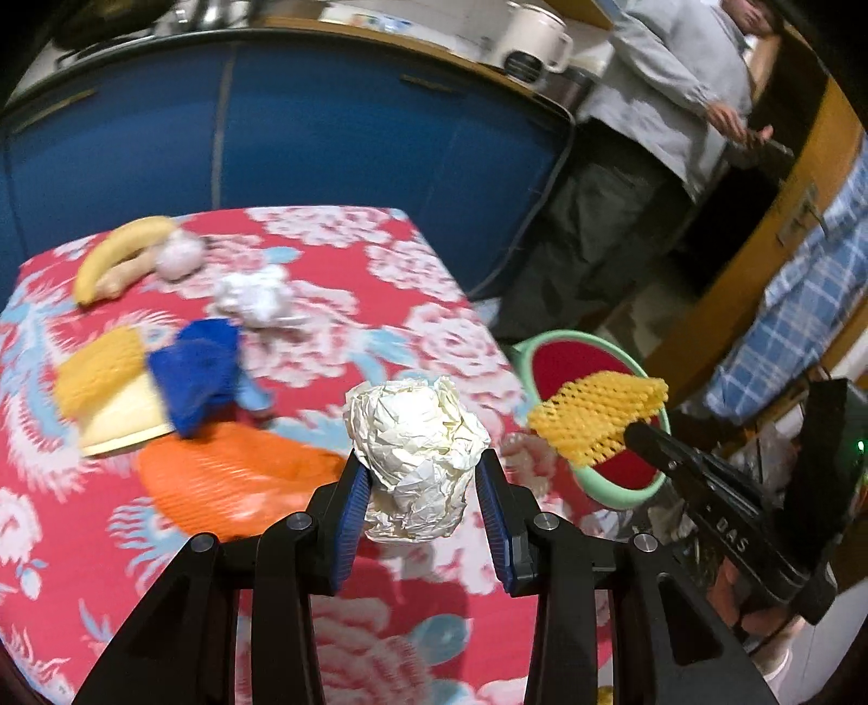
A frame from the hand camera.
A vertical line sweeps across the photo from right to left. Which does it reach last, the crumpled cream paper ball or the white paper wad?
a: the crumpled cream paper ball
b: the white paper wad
b: the white paper wad

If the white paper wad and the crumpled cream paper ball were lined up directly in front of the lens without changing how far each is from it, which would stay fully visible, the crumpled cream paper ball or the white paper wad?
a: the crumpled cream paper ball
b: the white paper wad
a: the crumpled cream paper ball

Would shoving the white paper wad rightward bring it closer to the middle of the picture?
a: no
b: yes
b: yes

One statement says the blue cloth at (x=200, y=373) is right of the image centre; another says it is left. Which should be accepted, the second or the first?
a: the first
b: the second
b: the second

